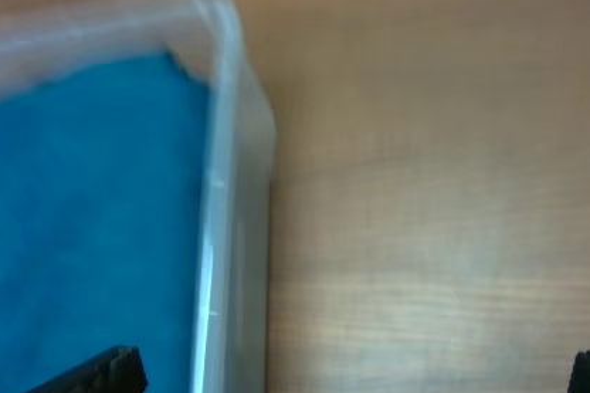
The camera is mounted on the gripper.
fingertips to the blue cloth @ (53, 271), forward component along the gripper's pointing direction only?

Estimated 17 cm.

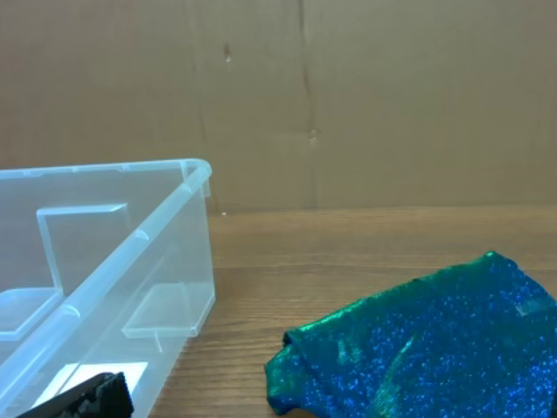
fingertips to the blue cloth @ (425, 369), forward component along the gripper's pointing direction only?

Estimated 16 cm.

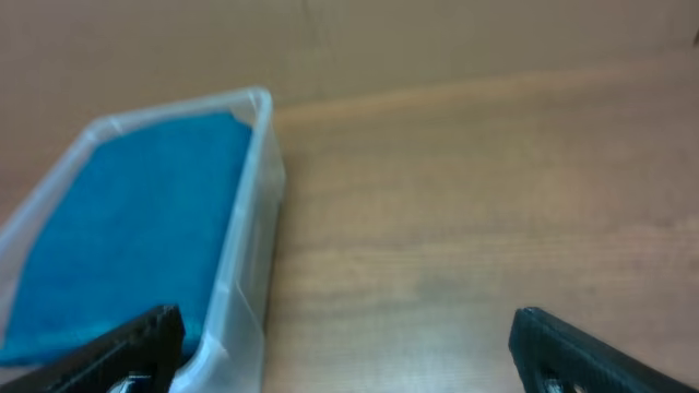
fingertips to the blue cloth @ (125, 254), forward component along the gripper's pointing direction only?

Estimated 21 cm.

